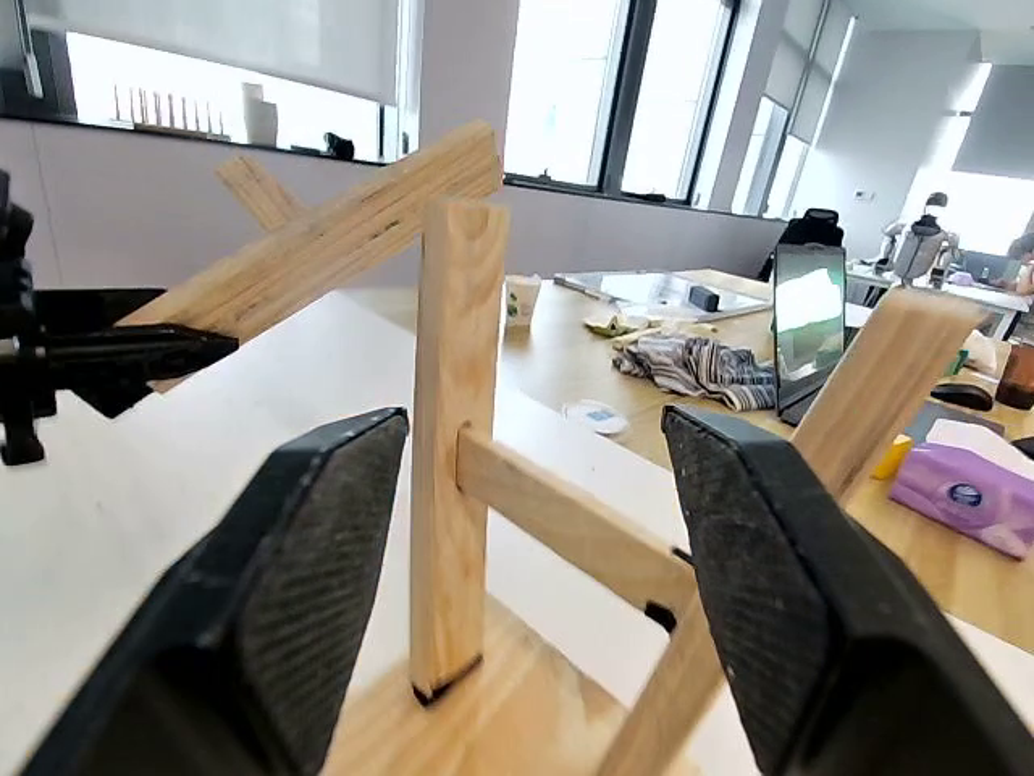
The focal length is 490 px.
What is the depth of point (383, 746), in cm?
22.2
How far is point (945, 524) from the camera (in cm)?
49.5
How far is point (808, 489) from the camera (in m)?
0.065
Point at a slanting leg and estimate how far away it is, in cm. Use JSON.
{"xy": [464, 233], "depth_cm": 20.5}
